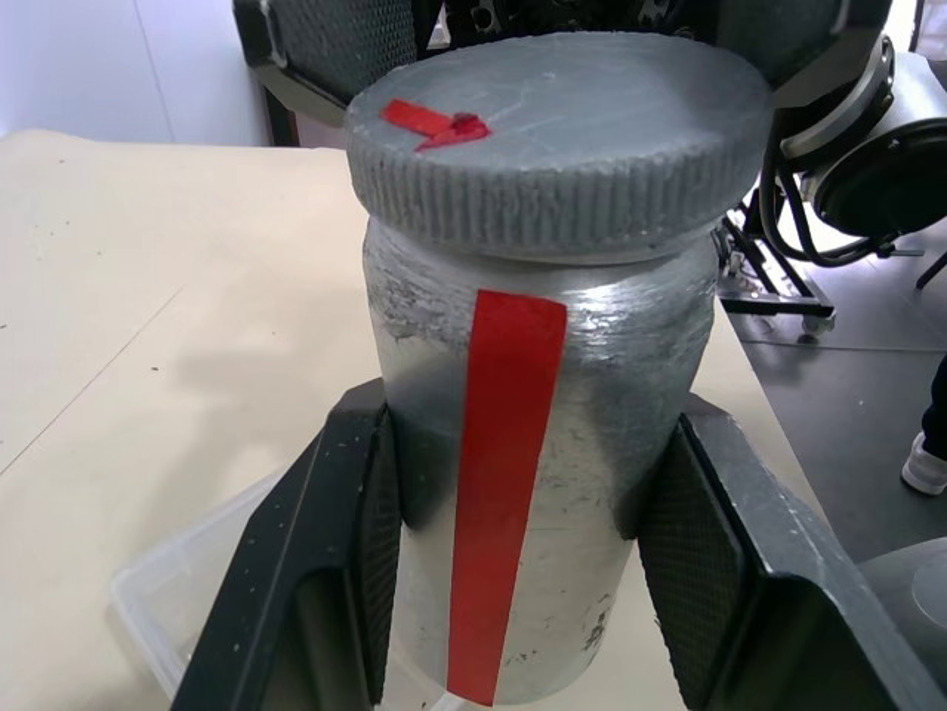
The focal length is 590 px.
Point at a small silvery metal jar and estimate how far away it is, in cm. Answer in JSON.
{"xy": [626, 243], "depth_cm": 5.6}
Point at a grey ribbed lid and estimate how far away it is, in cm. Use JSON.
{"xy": [632, 184], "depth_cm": 5.3}
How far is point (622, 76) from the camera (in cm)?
6.5
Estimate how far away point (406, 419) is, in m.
0.074
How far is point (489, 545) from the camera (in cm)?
7.8
